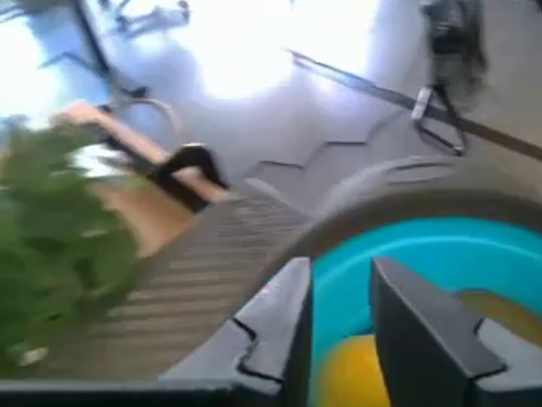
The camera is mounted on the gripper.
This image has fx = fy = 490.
real distance the bowl @ column 535, row 274 to the lemon @ column 354, row 391	10.5 cm
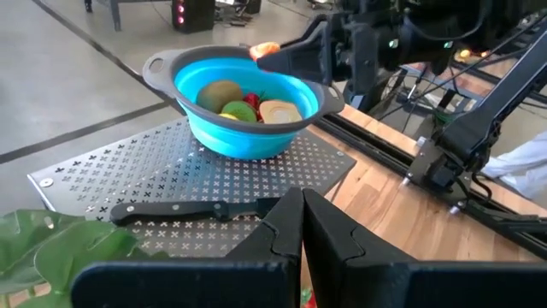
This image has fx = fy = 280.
real distance the spot at column 302, row 152 to the brown kiwi @ column 219, row 92	13.9 cm
